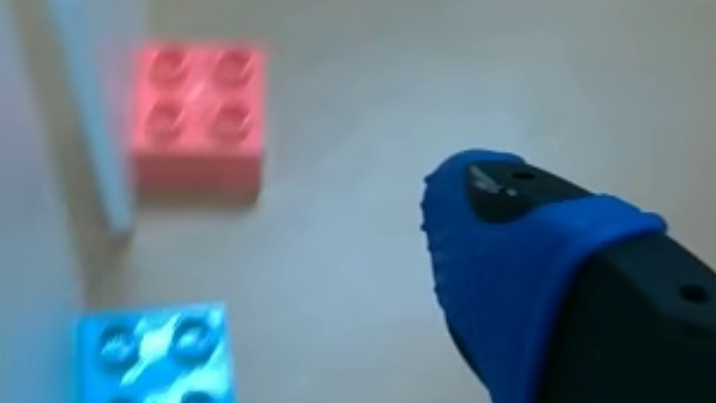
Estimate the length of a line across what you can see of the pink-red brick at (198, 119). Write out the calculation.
Real size ≈ 4.0 cm
Edge pixels: (195, 197), (202, 45)
Size in pixels = √((202 - 195)² + (197 - 45)²) = 152 px
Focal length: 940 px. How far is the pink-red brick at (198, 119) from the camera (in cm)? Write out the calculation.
Distance = focal length · real size / size in pixels = 940 · 4.0 / 152 = 24.7 cm
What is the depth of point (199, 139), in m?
0.231
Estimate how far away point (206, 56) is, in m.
0.243
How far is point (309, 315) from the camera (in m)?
0.231
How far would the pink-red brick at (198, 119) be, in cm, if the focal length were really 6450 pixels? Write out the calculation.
Distance = focal length · real size / size in pixels = 6450 · 4.0 / 152 = 169.7 cm
